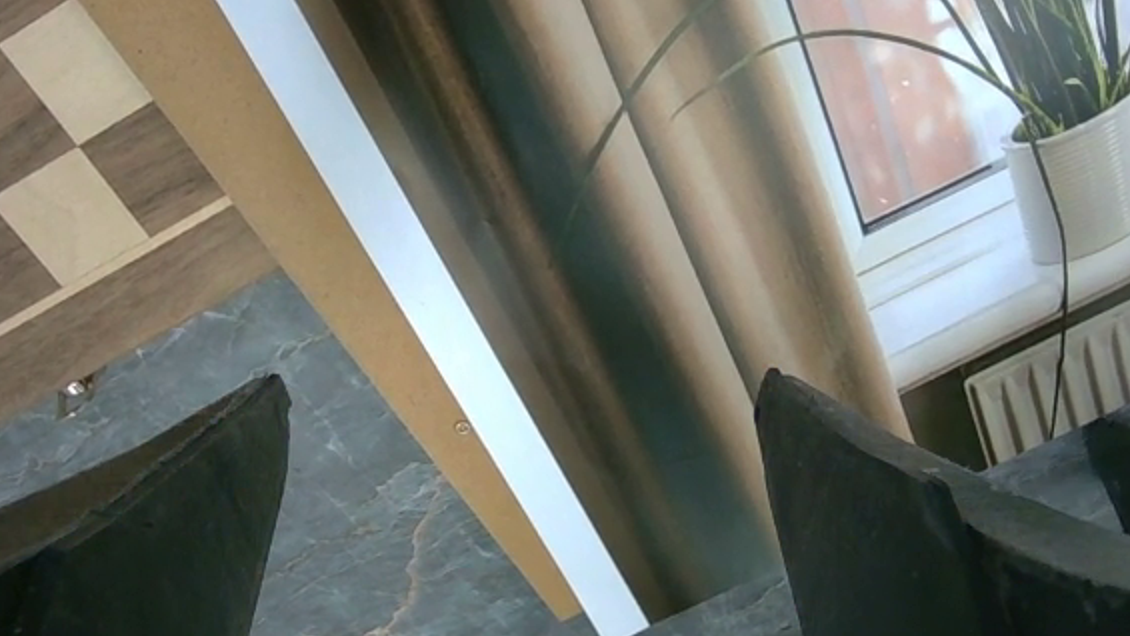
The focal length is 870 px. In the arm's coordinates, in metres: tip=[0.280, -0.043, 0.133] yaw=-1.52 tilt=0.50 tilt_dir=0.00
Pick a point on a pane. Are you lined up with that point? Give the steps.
Pane: at (919, 121)
Where the gripper would land: (517, 215)
Gap right in the image: about 0.114 m
Gap up in the image: about 0.024 m
Image right, in the arm's axes = (cos(yaw), sin(yaw)) = (cos(-1.52), sin(-1.52)) = (0.051, -0.999)
Image up, in the arm's axes = (-sin(yaw), cos(yaw)) = (0.999, 0.051)
Move = gap right * image right + gap up * image up = 0.114 * (0.051, -0.999) + 0.024 * (0.999, 0.051) = (0.030, -0.113) m
Goal = tip + move = (0.280, -0.043) + (0.030, -0.113) = (0.310, -0.156) m
Distance to move = sqrt(0.030^2 + (-0.113)^2) = 0.117 m
Lined up (within 0.02 m)? 0.117 >= 0.02, so no
